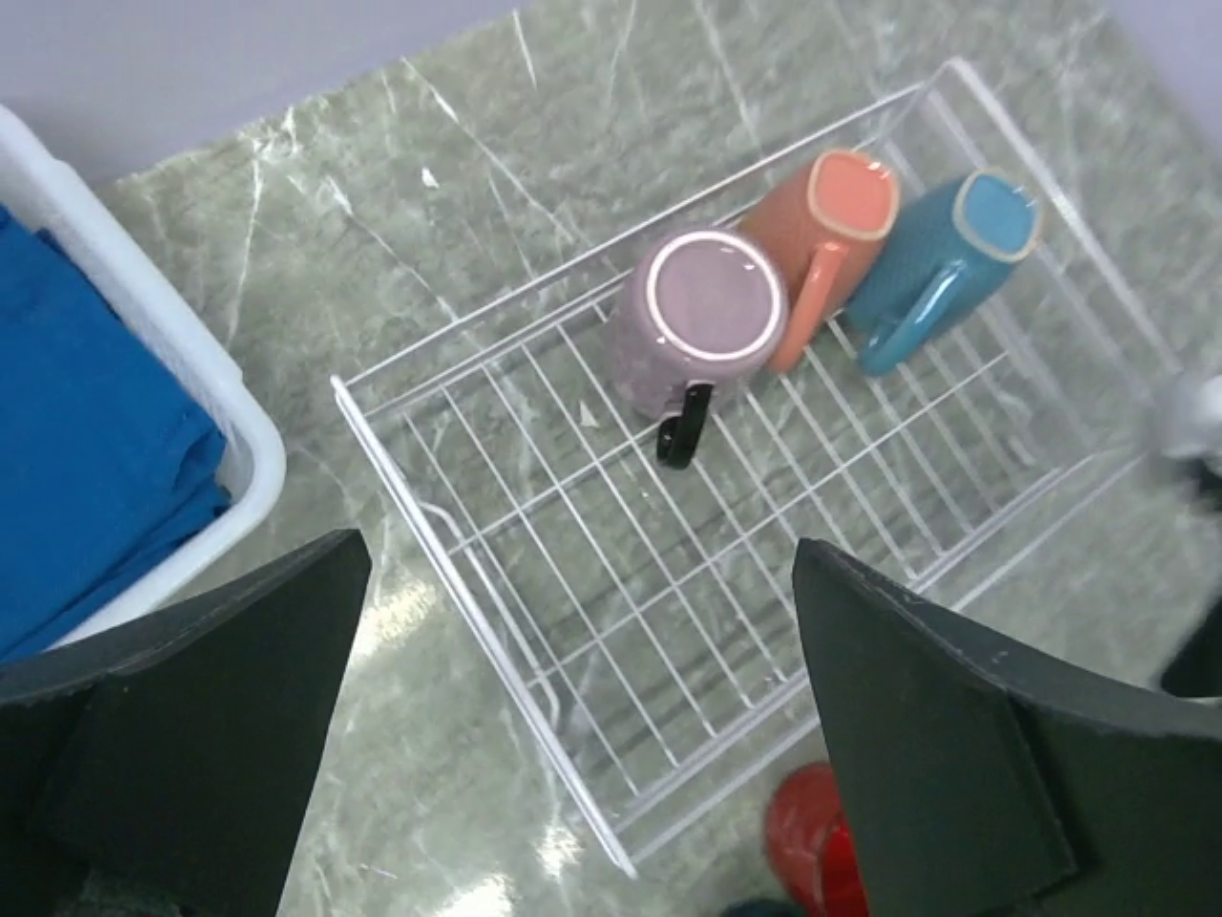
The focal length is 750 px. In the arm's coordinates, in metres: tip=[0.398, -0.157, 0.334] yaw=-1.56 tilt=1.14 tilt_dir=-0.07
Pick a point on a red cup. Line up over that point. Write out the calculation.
Red cup: at (808, 841)
Spot straight below the gripper: (511, 618)
Gap right in the picture ~ 0.161 m
Gap up in the picture ~ -0.118 m
Picture right, in the arm's axes = (cos(yaw), sin(yaw)) = (cos(-1.56), sin(-1.56)) = (0.011, -1.000)
Picture up, in the arm's axes = (-sin(yaw), cos(yaw)) = (1.000, 0.011)
Move = gap right * picture right + gap up * picture up = 0.161 * (0.011, -1.000) + (-0.118) * (1.000, 0.011) = (-0.116, -0.162) m
New position = tip + move = (0.398, -0.157) + (-0.116, -0.162) = (0.282, -0.319) m
Distance to move = sqrt((-0.116)**2 + (-0.162)**2) = 0.199 m
Lined up to begin with (within 0.02 m)? 0.199 >= 0.02, so no
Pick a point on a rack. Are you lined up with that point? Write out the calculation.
Rack: at (617, 581)
Spot straight below the gripper: (511, 618)
Gap right in the picture ~ 0.065 m
Gap up in the picture ~ 0.024 m
Picture right, in the arm's axes = (cos(yaw), sin(yaw)) = (cos(-1.56), sin(-1.56)) = (0.011, -1.000)
Picture up, in the arm's axes = (-sin(yaw), cos(yaw)) = (1.000, 0.011)
Move = gap right * picture right + gap up * picture up = 0.065 * (0.011, -1.000) + 0.024 * (1.000, 0.011) = (0.025, -0.065) m
New position = tip + move = (0.398, -0.157) + (0.025, -0.065) = (0.423, -0.222) m
Distance to move = sqrt(0.025**2 + (-0.065)**2) = 0.070 m
Lined up (within 0.02 m)? 0.070 >= 0.02, so no
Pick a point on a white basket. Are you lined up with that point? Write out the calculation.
White basket: at (44, 191)
Spot straight below the gripper: (511, 618)
Gap right in the picture ~ -0.239 m
Gap up in the picture ~ 0.196 m
Picture right, in the arm's axes = (cos(yaw), sin(yaw)) = (cos(-1.56), sin(-1.56)) = (0.011, -1.000)
Picture up, in the arm's axes = (-sin(yaw), cos(yaw)) = (1.000, 0.011)
Move = gap right * picture right + gap up * picture up = -0.239 * (0.011, -1.000) + 0.196 * (1.000, 0.011) = (0.193, 0.241) m
New position = tip + move = (0.398, -0.157) + (0.193, 0.241) = (0.591, 0.084) m
Distance to move = sqrt(0.193**2 + 0.241**2) = 0.309 m
Lined up (within 0.02 m)? 0.309 >= 0.02, so no
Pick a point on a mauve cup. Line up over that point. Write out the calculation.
Mauve cup: at (697, 319)
Spot straight below the gripper: (511, 618)
Gap right in the picture ~ 0.082 m
Gap up in the picture ~ 0.142 m
Picture right, in the arm's axes = (cos(yaw), sin(yaw)) = (cos(-1.56), sin(-1.56)) = (0.011, -1.000)
Picture up, in the arm's axes = (-sin(yaw), cos(yaw)) = (1.000, 0.011)
Move = gap right * picture right + gap up * picture up = 0.082 * (0.011, -1.000) + 0.142 * (1.000, 0.011) = (0.143, -0.080) m
New position = tip + move = (0.398, -0.157) + (0.143, -0.080) = (0.541, -0.237) m
Distance to move = sqrt(0.143**2 + (-0.080)**2) = 0.164 m
Lined up to begin with (within 0.02 m)? 0.164 >= 0.02, so no
